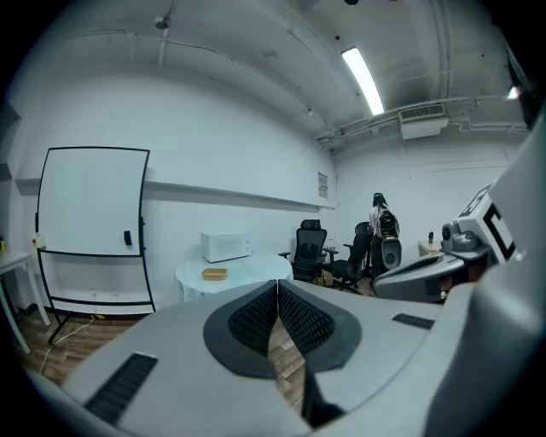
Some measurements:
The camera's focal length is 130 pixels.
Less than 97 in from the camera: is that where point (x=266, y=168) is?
Yes
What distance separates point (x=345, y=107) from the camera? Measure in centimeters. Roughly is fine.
173 cm
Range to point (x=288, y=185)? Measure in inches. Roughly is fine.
80 in
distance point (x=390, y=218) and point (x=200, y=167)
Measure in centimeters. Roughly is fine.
247 cm
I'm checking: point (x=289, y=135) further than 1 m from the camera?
Yes
